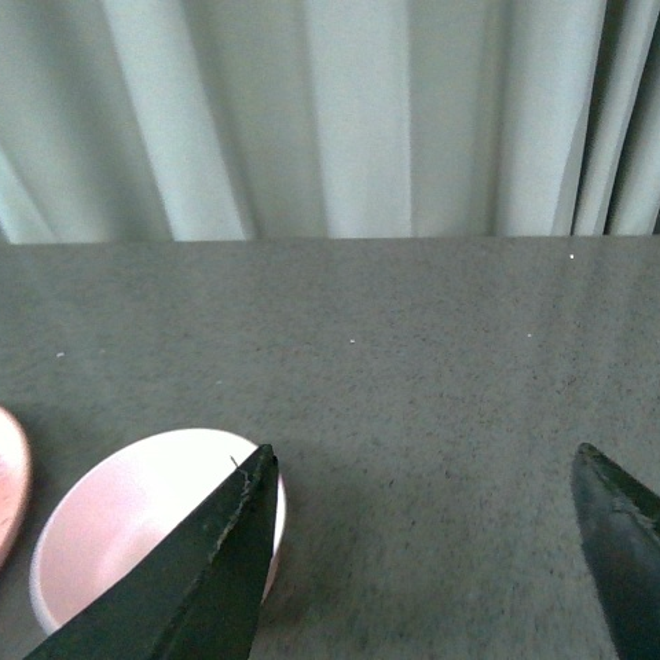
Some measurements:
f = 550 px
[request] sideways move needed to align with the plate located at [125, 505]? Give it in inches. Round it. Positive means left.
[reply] +6
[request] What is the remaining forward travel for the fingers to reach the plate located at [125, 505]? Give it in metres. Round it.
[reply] 0.14
